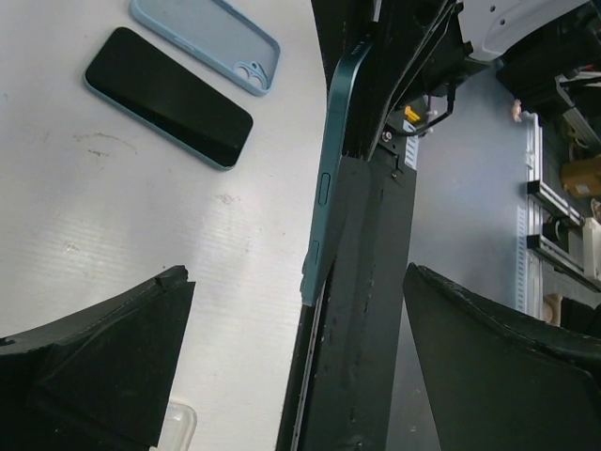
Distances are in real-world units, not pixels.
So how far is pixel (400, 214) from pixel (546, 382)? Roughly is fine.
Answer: approximately 47 cm
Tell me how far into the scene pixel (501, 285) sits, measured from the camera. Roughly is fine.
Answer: approximately 67 cm
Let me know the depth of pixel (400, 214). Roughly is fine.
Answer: approximately 52 cm
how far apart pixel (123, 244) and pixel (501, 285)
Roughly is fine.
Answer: approximately 64 cm
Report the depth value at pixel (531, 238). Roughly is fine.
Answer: approximately 75 cm
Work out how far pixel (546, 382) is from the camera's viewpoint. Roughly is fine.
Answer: approximately 6 cm
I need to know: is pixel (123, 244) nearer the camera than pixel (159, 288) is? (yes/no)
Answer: no
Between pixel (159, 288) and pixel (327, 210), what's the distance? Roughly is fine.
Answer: approximately 8 cm
